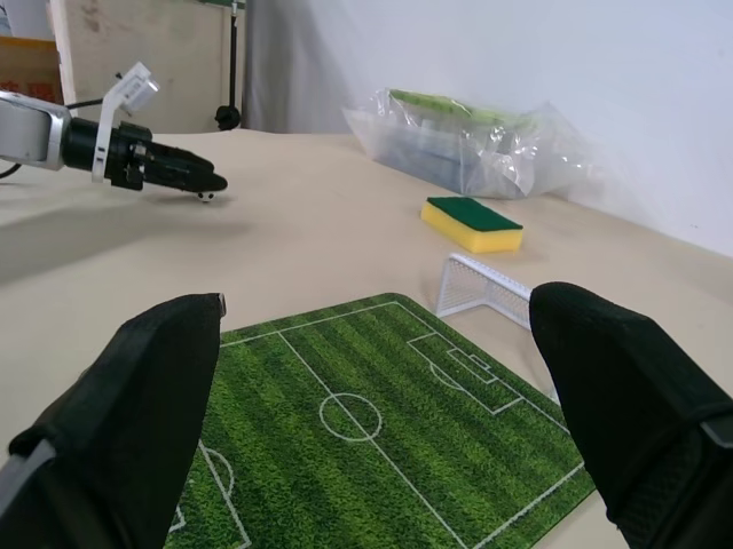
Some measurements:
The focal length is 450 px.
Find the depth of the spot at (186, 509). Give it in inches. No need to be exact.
7 inches.

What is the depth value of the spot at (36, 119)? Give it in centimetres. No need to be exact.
39 centimetres.

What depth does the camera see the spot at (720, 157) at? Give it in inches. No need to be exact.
24 inches.

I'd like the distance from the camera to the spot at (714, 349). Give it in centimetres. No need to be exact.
36 centimetres.

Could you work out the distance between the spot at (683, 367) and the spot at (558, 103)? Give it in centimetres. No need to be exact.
81 centimetres.

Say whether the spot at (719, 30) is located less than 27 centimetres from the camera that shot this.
No.

